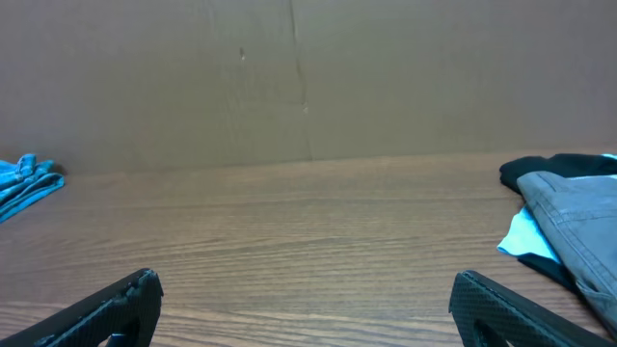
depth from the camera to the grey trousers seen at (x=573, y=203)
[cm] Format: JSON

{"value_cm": 33.6}

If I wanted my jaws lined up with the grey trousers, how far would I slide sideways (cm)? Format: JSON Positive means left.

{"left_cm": -28.8}

